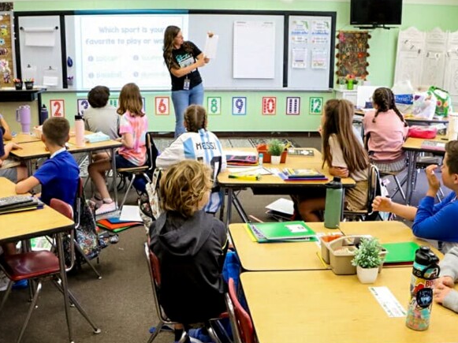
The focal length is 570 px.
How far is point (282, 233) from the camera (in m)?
2.76
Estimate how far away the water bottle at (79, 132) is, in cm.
512.1
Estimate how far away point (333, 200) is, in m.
2.82
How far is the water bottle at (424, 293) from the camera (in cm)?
185.4
